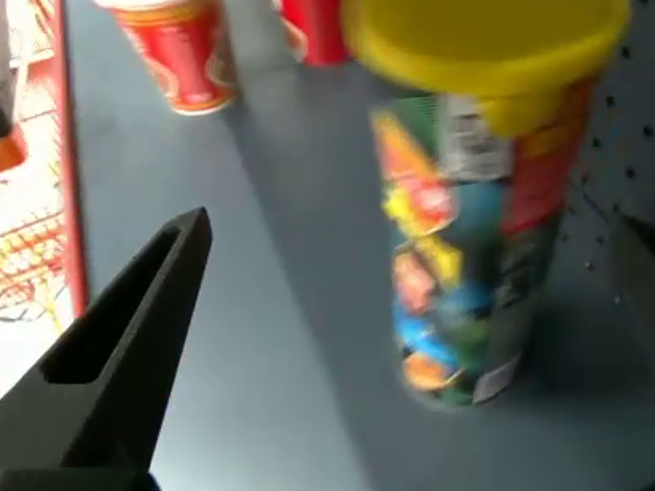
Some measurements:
Operator: Which one is farther, camera-wise: the chips can @ (x=483, y=180) or the point at (x=346, y=24)?
Robot: The point at (x=346, y=24)
Operator: Of the point at (x=373, y=475) and the point at (x=284, y=83), which is a longer way from the camera?
Robot: The point at (x=284, y=83)
Operator: depth of the point at (x=313, y=225) relative to the point at (x=517, y=362), how much more
Robot: 11.6 cm
Operator: Compared with the point at (x=289, y=206), is the point at (x=542, y=450) farther from the camera? (Y/N)
Robot: N
